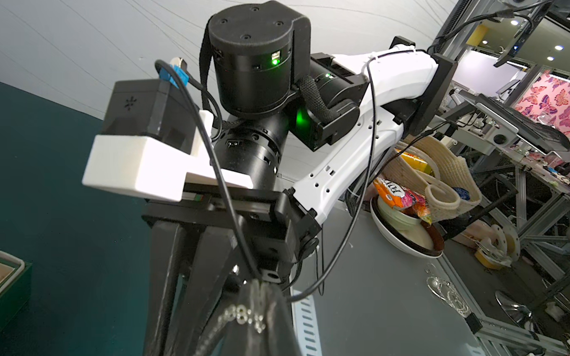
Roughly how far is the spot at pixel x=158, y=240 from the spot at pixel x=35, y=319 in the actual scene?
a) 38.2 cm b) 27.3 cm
b
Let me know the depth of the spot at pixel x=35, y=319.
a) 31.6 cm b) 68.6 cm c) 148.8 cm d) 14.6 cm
a
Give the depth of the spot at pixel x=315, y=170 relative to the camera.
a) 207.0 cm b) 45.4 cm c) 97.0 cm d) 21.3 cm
b
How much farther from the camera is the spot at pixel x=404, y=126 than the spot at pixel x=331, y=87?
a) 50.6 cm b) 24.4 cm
b
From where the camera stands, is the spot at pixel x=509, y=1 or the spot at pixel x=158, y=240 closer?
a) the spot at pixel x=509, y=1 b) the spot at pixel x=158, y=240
b
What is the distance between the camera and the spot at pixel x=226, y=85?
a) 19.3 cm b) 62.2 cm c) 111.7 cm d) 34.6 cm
a
